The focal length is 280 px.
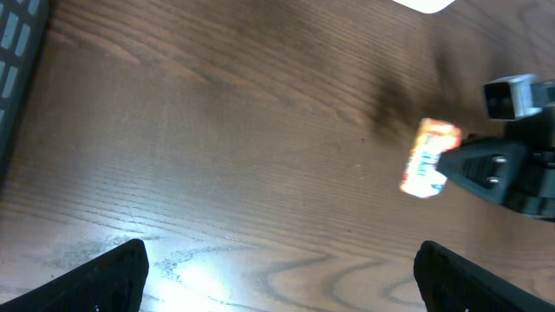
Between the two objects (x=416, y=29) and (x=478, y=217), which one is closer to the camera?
(x=416, y=29)

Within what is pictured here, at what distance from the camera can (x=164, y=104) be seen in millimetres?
309

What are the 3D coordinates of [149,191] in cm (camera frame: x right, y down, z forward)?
(-14.3, 3.9, 30.8)

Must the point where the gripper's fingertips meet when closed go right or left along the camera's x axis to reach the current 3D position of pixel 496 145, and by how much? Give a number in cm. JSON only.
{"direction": "right", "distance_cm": 20.7}

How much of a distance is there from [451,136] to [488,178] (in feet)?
0.18

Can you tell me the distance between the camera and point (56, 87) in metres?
0.28

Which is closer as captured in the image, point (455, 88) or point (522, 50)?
point (455, 88)

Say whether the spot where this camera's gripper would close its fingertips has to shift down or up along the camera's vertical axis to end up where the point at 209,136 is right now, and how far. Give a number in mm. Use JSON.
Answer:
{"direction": "up", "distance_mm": 57}

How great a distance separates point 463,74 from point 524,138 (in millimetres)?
199

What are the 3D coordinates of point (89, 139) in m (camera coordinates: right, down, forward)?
(-0.197, -0.018, 0.289)

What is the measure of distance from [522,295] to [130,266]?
102mm

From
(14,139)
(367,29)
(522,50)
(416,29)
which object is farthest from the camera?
(522,50)

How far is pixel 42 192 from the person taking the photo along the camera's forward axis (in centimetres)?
27.8

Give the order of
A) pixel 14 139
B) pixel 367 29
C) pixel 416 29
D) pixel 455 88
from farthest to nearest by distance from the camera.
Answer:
1. pixel 455 88
2. pixel 416 29
3. pixel 367 29
4. pixel 14 139

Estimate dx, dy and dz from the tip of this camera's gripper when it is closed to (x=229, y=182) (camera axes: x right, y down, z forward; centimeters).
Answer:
(-5.9, -0.3, 23.9)

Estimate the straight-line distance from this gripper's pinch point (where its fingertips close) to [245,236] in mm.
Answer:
260

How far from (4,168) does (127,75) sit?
0.14 metres

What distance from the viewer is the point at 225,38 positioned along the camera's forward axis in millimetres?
326

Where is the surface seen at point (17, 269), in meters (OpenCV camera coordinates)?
(-0.258, 0.111, 0.275)

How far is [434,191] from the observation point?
283 mm

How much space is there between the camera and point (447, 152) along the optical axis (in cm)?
27.4

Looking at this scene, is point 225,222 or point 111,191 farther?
point 225,222

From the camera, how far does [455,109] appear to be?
0.44m

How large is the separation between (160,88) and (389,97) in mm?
301

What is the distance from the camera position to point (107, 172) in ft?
0.97

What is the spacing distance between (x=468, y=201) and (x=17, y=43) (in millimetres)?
592

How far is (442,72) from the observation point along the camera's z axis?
0.43m
